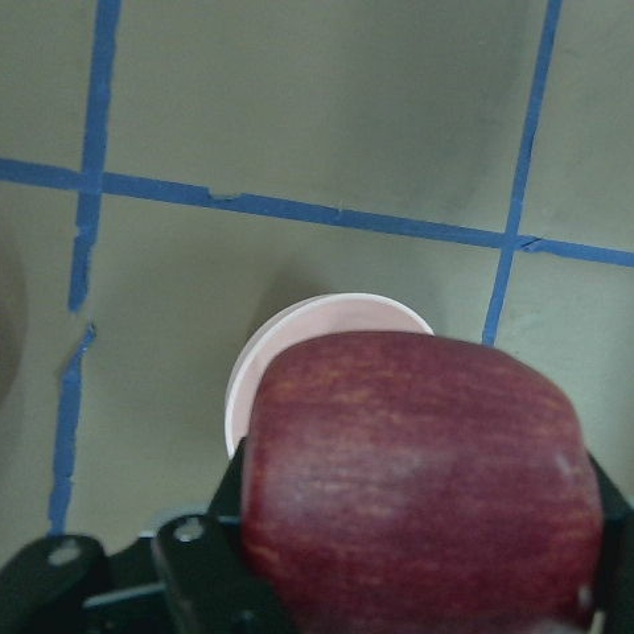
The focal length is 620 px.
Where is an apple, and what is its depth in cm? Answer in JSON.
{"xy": [420, 488], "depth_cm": 10.6}
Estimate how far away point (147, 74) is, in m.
0.29
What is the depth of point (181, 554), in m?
0.10
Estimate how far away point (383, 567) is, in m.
0.10
